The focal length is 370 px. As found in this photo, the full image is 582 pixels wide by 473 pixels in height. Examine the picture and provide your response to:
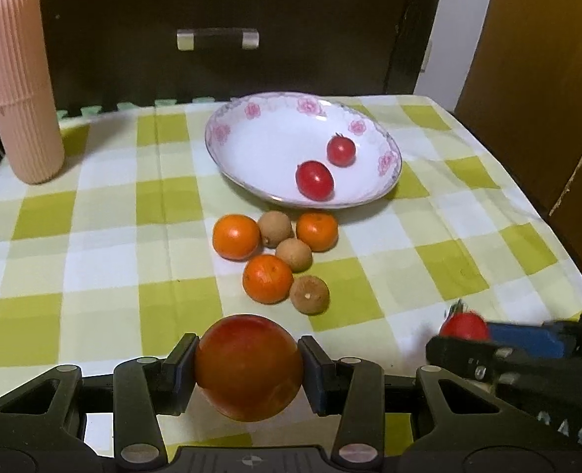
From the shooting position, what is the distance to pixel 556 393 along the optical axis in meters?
0.091

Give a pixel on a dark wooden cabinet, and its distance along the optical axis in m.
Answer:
(218,23), 0.350 m

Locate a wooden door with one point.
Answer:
(549, 73)

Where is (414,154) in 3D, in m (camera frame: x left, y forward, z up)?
(-0.139, 0.392, 0.092)

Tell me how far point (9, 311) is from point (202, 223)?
0.161 meters

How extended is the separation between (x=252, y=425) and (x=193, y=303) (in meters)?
0.088

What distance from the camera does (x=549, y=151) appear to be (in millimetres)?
661

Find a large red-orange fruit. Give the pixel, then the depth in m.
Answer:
[248,367], 0.115 m

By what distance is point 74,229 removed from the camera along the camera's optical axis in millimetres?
254

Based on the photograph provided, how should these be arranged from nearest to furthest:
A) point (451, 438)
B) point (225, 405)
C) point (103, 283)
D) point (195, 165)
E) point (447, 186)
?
point (451, 438) → point (225, 405) → point (103, 283) → point (195, 165) → point (447, 186)

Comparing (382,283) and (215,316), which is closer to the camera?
(215,316)

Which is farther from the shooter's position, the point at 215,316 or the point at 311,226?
the point at 311,226

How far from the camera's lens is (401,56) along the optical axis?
424mm

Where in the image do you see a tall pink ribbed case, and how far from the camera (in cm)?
[15, 83], 20.5 cm

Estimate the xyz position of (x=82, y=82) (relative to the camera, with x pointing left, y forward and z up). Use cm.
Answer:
(23.3, 35.0, 18.2)

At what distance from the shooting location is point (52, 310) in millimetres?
204

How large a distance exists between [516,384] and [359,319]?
143mm

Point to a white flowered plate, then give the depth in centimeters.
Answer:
(252, 142), 34.8 centimeters

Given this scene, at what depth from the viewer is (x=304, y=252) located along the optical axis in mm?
257

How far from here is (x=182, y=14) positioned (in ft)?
1.088

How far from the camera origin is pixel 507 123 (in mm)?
777

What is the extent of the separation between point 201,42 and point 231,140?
0.122 meters
